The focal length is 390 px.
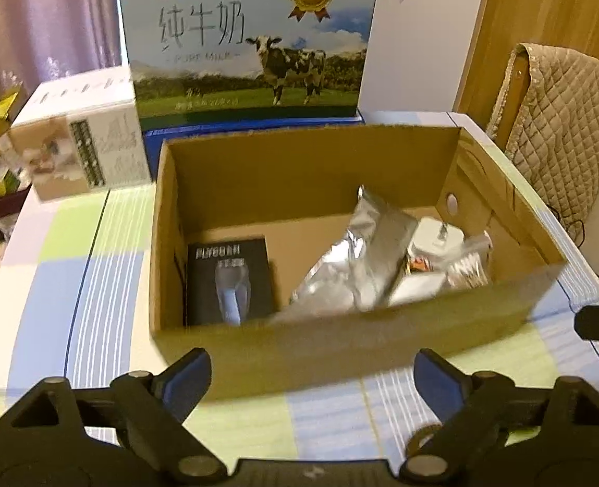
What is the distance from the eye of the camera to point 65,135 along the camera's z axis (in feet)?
1.36

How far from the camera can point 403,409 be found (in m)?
0.32

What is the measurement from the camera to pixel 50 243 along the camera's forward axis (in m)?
0.43

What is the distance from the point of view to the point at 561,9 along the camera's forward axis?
0.53m

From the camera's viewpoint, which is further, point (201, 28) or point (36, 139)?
point (36, 139)

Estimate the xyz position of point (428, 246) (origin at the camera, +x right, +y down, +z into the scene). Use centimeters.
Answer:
(14.4, 0.3, 41.7)

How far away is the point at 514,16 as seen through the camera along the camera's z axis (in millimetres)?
554

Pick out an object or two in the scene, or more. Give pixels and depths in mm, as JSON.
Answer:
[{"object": "black shaver box", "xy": [227, 278], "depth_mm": 354}, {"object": "open cardboard box", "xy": [351, 347], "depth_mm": 280}, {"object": "silver foil pouch", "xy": [356, 257], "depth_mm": 369}, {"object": "milk carton case", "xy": [249, 33], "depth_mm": 374}, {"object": "white plug adapter", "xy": [439, 234], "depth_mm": 423}, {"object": "white product box", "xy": [80, 143], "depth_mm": 431}]

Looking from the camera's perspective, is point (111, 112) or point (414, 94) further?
point (414, 94)

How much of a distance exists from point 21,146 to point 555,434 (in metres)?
0.56

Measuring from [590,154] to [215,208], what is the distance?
874 mm

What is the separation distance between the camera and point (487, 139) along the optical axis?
0.65 metres

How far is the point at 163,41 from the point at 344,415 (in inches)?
16.33

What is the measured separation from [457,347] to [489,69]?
572 millimetres

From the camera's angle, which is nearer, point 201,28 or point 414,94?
point 201,28

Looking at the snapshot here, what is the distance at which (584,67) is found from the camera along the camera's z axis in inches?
23.35

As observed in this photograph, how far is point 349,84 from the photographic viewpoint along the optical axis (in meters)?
0.44

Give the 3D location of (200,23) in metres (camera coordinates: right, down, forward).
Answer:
(-0.106, -0.232, 0.354)
